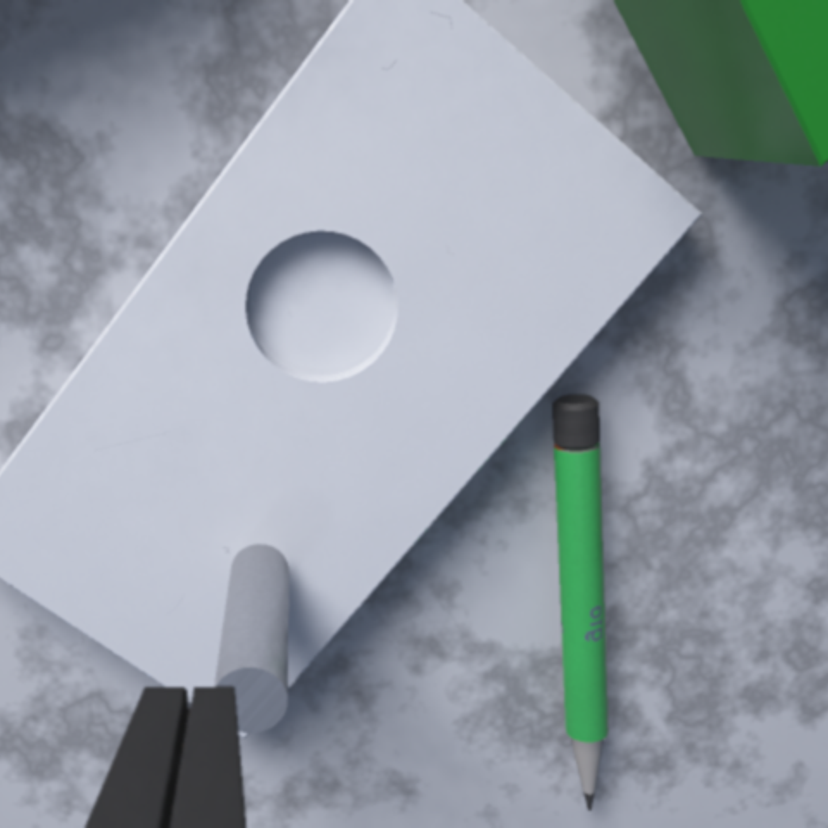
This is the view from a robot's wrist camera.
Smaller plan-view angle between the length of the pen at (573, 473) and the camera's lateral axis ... 85 degrees
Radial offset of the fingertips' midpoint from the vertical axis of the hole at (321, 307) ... 23mm
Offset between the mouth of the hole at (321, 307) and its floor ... 5mm
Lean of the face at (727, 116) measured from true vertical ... 0 degrees
